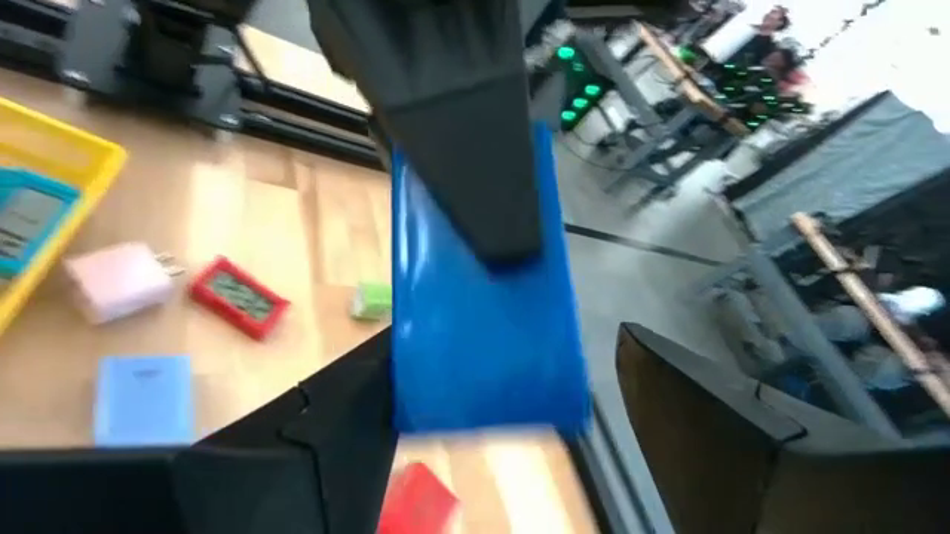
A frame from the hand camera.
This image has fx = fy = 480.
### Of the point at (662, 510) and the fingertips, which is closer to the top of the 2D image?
the fingertips

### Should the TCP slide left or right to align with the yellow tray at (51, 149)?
left

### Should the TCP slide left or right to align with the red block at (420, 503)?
left

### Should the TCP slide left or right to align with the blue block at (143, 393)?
left

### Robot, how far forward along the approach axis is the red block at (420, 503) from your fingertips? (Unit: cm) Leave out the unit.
15

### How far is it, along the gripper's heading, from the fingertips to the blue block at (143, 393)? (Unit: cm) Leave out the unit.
13

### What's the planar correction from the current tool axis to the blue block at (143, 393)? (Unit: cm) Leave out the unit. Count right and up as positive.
-20, -11

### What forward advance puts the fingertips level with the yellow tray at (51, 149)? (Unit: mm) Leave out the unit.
211

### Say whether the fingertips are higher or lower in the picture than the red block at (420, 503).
higher

